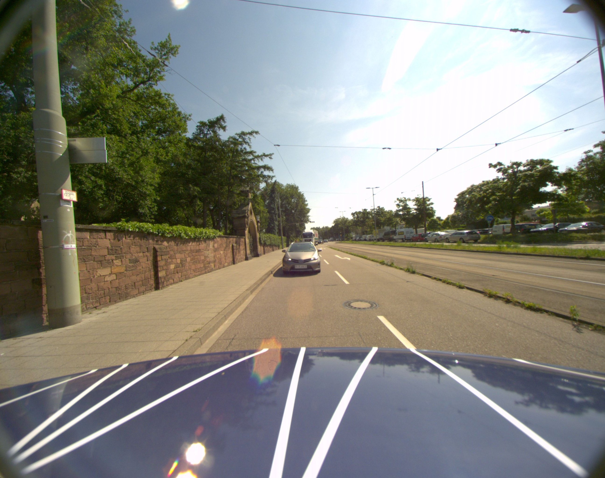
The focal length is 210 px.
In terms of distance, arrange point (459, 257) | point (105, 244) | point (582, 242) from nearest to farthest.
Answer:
1. point (105, 244)
2. point (459, 257)
3. point (582, 242)

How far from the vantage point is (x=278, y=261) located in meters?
15.7

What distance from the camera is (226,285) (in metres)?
7.96

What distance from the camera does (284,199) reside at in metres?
56.6

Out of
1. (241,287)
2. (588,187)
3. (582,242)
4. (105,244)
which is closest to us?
(105,244)

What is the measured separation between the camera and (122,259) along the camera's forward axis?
18.9 ft

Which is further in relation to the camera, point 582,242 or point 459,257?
point 582,242

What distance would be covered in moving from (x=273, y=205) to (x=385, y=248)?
26.9 metres

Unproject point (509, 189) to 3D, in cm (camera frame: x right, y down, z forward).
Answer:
(2280, -572, 2356)

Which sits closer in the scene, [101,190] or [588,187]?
[101,190]

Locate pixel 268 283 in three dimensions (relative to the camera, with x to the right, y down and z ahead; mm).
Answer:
(-1368, 1662, 8308)

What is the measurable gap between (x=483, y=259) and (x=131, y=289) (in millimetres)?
15621

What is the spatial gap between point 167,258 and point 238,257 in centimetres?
769

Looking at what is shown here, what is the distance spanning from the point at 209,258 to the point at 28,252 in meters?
7.46

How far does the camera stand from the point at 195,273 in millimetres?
9331

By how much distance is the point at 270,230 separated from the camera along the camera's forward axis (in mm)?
44309

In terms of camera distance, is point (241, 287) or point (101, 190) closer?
point (241, 287)

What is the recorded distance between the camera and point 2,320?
11.2 feet

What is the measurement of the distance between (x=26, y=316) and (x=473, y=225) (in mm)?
86324

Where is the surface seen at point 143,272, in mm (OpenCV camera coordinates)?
(-4789, 921, 6341)

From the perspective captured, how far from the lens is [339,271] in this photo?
10.8 metres

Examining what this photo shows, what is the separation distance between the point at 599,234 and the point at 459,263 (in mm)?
20264

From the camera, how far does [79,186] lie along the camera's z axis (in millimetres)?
8430
